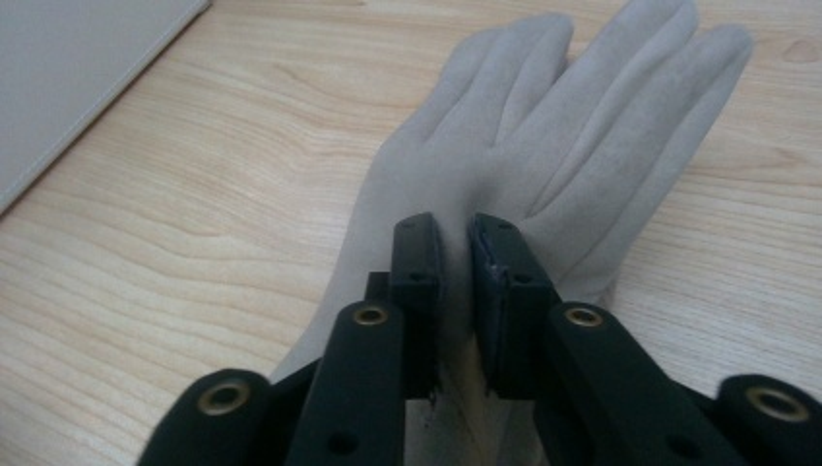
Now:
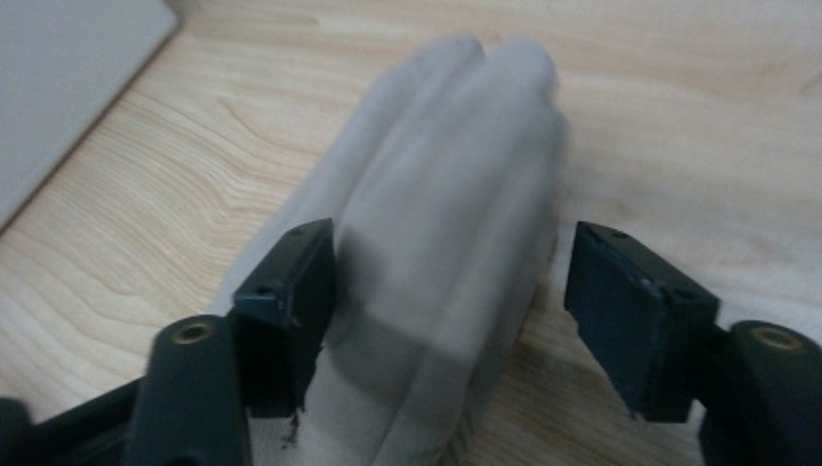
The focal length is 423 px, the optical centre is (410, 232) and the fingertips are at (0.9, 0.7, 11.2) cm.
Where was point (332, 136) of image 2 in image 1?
[409, 93]
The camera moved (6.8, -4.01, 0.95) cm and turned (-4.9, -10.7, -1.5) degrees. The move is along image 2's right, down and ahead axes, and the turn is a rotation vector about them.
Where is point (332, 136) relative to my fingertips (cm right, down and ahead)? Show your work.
Match in image 1: (409, 93)
Lens distortion: small
With the camera's turn undone = (409, 93) rotated by (4.9, 10.7, 1.5) degrees = (495, 50)
Parallax in x = 495 - 332 = 163 px
Pixels from centre = 495 - 410 = 85 px
Depth = (focal length * move right - pixels from centre * move ahead) / parallax = (423 * 6.8 - 85 * 0.95) / 163 = (2876.4 - 80.75) / 163 = 2795.65 / 163 = 17.2 cm
Right of the camera = (x - centre x) * depth / focal length = (332 - 410) * 17.2 / 423 = -3.2 cm
Down from the camera = (y - centre y) * depth / focal length = (136 - 232) * 17.2 / 423 = -3.9 cm
From the fingertips = (right, down, depth) - fingertips = (-3.2, -3.9, 17.2) - (0.9, 0.7, 11.2) = (-4.1, -4.6, 6.0) cm
If I closed now, would that point be between the fingertips? no
